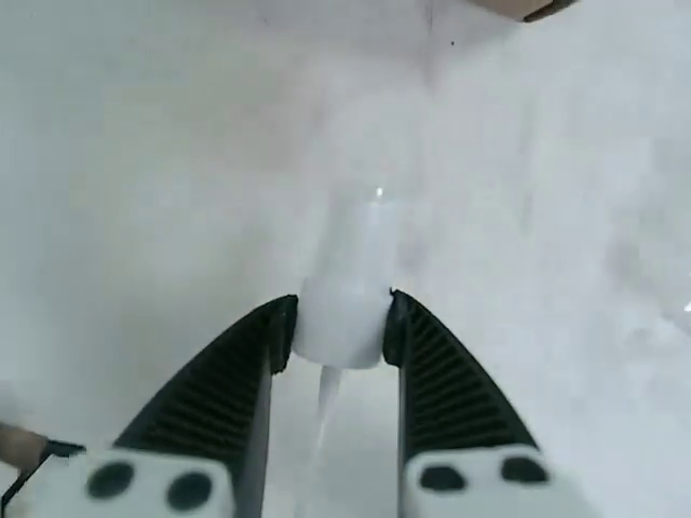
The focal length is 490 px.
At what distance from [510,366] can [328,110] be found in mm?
144

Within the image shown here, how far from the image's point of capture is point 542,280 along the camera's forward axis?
0.720ft

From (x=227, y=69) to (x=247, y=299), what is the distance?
3.90 inches

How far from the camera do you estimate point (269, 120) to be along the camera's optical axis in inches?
8.23

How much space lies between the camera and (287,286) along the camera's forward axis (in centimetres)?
22.0

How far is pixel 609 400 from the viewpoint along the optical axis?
0.230 meters

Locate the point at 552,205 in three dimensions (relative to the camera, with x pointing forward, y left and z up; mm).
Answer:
(213, -86, 23)

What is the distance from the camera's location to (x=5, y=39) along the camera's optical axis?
197mm

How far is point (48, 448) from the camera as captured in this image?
0.239 metres

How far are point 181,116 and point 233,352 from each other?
13.2 cm

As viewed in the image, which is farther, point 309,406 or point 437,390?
point 309,406

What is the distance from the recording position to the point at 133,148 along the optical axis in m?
0.206

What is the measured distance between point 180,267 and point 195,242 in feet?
0.045

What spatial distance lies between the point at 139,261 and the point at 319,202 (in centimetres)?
8.4

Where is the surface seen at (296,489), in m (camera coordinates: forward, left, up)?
(0.242, 0.029, -0.114)

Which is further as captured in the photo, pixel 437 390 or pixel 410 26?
pixel 410 26

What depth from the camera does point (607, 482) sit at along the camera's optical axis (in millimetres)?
241

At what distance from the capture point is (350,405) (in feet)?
0.745

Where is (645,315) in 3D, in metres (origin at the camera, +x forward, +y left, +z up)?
(0.219, -0.130, -0.025)

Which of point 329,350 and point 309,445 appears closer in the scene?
point 329,350

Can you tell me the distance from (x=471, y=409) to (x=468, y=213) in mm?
134
